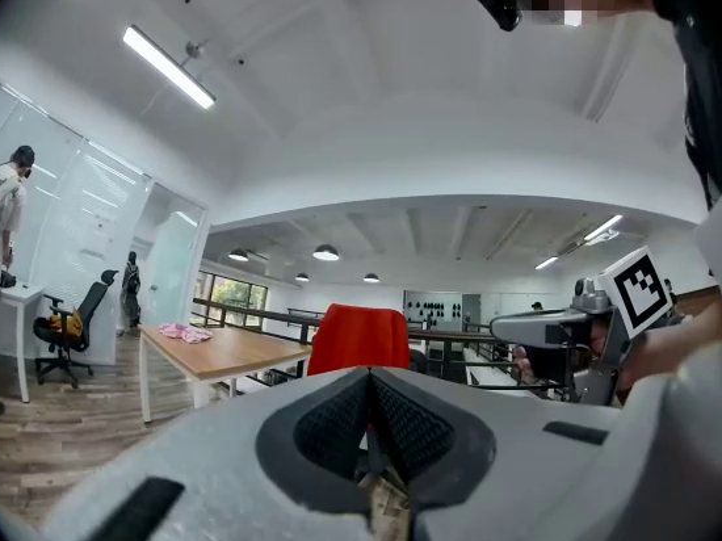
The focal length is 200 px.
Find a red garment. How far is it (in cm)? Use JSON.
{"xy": [359, 338], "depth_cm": 68.2}
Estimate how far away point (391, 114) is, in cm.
217.8
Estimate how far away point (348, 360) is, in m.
0.661
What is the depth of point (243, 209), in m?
2.595
